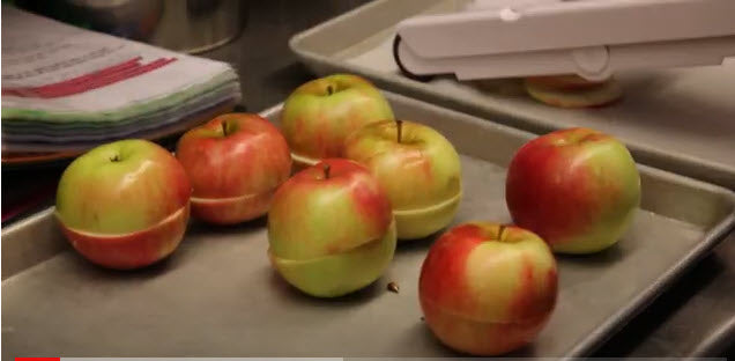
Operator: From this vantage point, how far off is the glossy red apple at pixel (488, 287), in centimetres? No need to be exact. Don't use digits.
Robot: Ninety-four centimetres.
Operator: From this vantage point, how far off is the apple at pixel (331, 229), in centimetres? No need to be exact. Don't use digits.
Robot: Ninety-nine centimetres.
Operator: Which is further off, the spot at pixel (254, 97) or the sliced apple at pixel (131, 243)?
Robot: The spot at pixel (254, 97).
